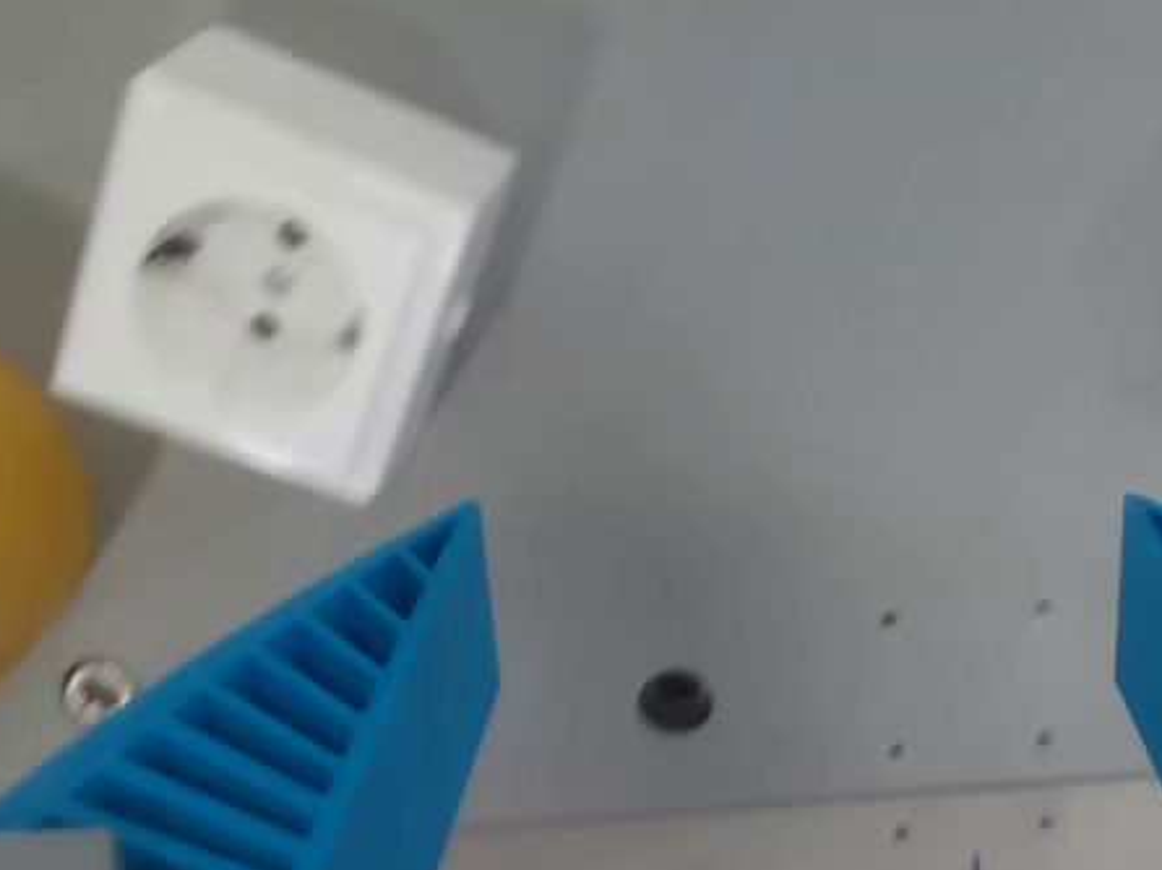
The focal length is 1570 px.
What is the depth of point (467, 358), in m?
0.341
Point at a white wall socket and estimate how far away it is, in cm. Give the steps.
Pixel: (290, 235)
Edges: (206, 447), (340, 80)
Span in pixels = √((340 - 206)² + (447 - 80)²) = 391 px
Actual span ≈ 7.6 cm
Distance from the camera = focal length · actual span / span in pixels = 1570 · 7.6 / 391 = 30.5 cm
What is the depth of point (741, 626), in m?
0.371
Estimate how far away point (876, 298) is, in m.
0.336
